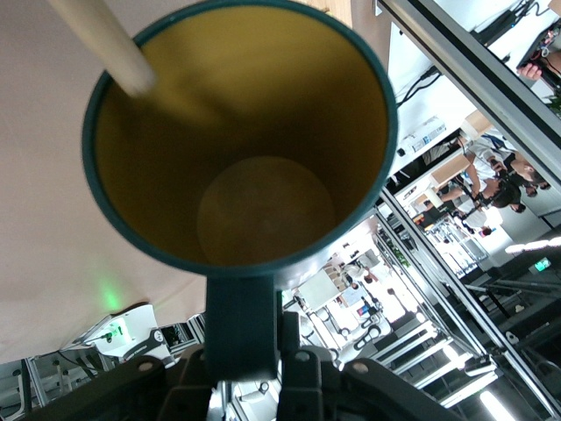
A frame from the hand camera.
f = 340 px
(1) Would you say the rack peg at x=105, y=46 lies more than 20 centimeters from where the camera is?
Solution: Nope.
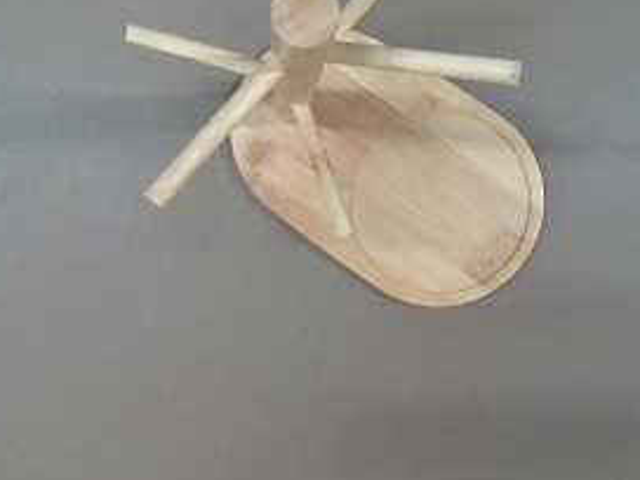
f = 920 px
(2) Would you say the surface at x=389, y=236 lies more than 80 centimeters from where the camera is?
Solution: Nope.
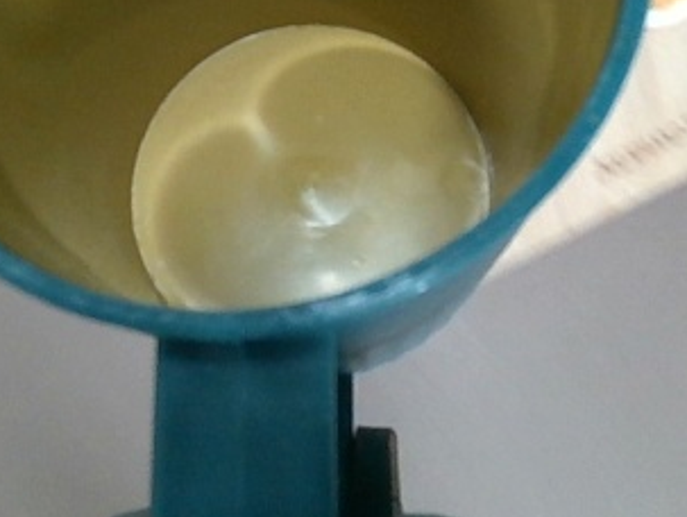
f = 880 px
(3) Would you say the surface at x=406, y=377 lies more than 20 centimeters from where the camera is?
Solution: Yep.
